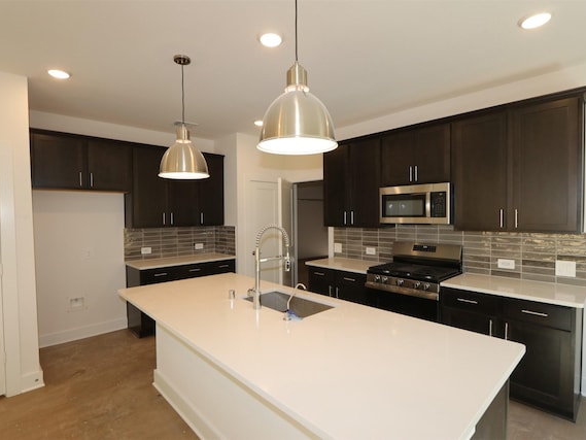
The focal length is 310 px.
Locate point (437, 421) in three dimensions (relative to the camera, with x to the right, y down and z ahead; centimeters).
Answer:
(43, 61, 94)

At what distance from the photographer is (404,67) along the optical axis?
97.7 inches

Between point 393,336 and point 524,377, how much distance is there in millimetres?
1566

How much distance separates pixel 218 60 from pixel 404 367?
233 centimetres

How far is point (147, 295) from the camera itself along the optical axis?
94.3 inches

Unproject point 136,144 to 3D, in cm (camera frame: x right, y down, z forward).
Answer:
(-196, -94, 395)

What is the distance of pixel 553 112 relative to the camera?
2.36 metres

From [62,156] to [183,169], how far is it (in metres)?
2.13

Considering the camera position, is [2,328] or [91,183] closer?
[2,328]

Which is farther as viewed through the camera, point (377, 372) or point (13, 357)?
point (13, 357)

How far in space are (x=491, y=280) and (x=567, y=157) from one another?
1.14m

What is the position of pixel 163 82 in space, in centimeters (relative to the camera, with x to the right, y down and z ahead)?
(-113, -119, 275)

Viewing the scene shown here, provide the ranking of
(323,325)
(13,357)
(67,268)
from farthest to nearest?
(67,268) > (13,357) > (323,325)

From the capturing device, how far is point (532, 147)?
246 centimetres

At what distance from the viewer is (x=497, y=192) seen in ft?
8.68

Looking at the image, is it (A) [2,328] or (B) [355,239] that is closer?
(A) [2,328]

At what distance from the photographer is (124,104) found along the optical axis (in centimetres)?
329

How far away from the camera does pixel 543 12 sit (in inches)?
70.4

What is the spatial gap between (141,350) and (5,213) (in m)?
1.89

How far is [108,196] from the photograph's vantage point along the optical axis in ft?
13.4

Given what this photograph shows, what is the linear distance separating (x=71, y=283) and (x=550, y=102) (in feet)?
16.9

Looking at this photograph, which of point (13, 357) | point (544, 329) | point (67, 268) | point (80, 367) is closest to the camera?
point (544, 329)

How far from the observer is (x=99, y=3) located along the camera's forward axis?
1.71 meters
